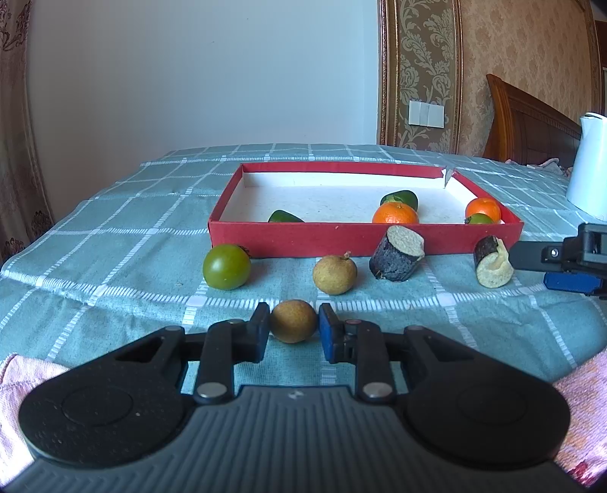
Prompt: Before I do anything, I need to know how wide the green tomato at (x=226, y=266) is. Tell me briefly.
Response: 3 cm wide.

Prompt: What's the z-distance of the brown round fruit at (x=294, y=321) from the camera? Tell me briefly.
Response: It's roughly 13 cm from the lens.

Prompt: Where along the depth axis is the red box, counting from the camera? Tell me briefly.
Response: Depth: 36 cm.

